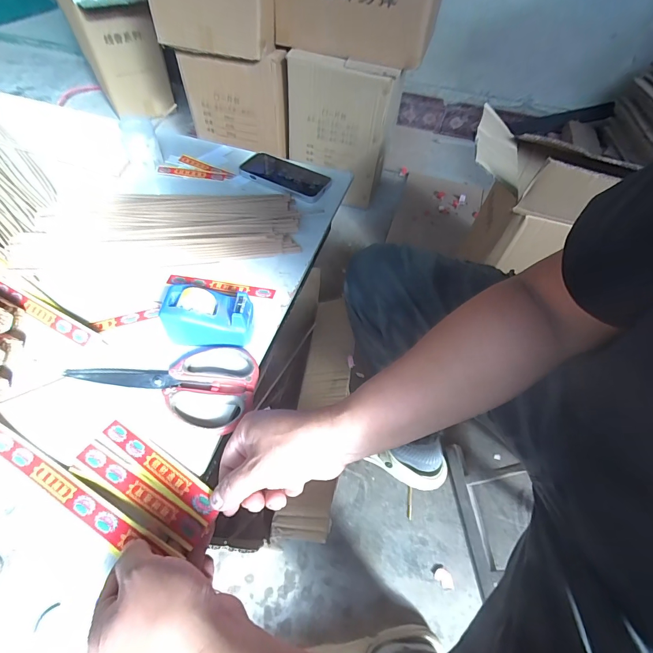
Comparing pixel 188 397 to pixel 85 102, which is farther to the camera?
pixel 85 102

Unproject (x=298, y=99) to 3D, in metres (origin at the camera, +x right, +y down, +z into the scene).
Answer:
(-0.082, -0.663, 1.042)

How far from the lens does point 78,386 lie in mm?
383

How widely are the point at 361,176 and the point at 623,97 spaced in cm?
107.6

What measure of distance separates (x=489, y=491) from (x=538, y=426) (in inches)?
17.35

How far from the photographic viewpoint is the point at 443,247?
127.2 centimetres

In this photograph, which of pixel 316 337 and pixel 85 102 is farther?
pixel 85 102

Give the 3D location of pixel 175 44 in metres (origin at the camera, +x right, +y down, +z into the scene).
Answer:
(-0.439, -0.817, 1.036)

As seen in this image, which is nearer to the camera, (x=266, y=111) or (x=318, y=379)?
(x=318, y=379)

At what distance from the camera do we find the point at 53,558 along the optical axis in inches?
11.68

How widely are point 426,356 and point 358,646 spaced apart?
0.514m

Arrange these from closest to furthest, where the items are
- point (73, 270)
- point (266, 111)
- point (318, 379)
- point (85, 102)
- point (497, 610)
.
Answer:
point (497, 610)
point (73, 270)
point (318, 379)
point (266, 111)
point (85, 102)

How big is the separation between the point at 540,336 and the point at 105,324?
476 millimetres

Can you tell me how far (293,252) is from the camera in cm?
52.9

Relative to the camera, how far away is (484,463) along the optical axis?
2.630 ft

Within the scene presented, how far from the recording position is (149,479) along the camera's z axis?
0.336 m

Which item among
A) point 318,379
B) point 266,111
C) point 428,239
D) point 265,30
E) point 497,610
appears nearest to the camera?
point 497,610

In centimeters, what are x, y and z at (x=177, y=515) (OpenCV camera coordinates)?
(-13.4, 17.0, 32.1)

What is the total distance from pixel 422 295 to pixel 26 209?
60.9 cm

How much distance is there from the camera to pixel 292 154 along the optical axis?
3.973 ft

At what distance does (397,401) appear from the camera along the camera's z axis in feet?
1.005

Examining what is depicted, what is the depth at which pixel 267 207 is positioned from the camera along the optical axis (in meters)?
0.562

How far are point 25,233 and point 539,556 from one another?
29.52 inches
